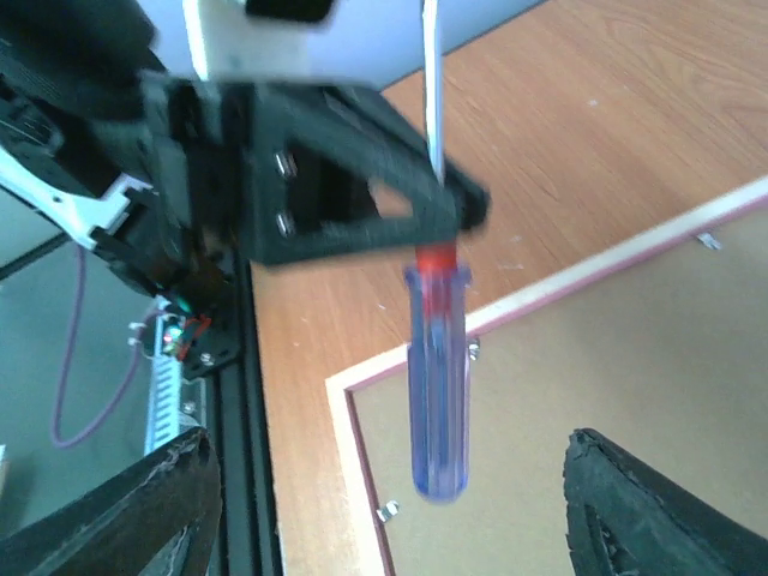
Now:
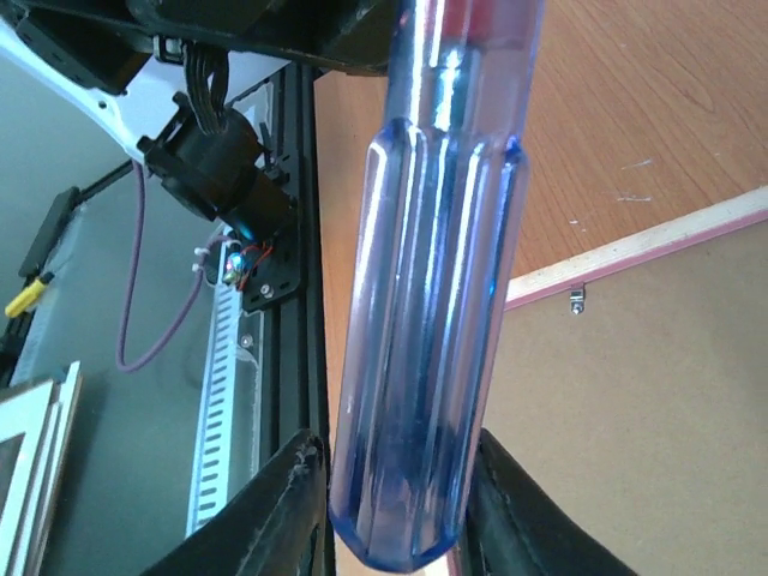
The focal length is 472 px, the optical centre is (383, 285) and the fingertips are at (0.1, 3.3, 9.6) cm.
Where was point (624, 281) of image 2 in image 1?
[507, 332]
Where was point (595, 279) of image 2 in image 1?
[486, 331]
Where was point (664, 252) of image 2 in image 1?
[533, 308]
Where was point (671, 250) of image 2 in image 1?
[538, 305]
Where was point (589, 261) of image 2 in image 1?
[480, 315]
